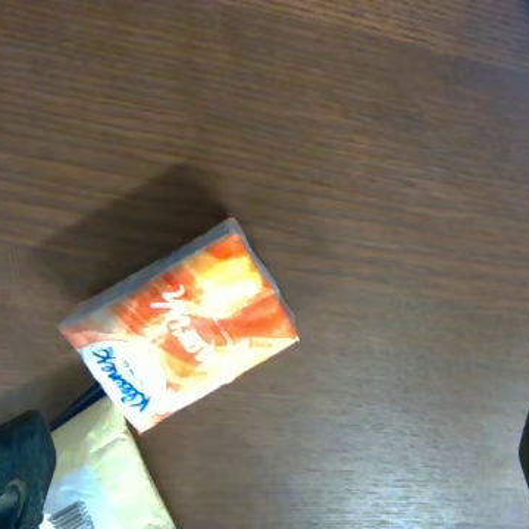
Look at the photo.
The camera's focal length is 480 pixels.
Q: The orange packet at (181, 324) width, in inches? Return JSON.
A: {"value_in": 2.1}
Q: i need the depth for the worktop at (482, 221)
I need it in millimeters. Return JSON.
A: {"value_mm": 213}
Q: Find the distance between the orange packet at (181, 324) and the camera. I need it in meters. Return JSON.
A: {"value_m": 0.173}
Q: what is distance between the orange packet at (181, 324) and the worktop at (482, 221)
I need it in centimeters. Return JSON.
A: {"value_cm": 13.8}
